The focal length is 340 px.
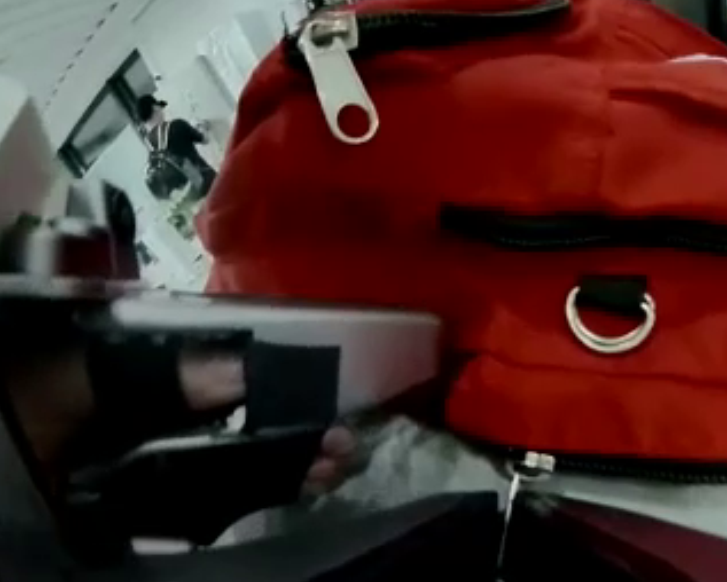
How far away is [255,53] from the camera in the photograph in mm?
2577

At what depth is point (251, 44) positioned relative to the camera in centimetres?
254.1

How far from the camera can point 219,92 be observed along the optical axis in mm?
2834

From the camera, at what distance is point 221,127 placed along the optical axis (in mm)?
2927
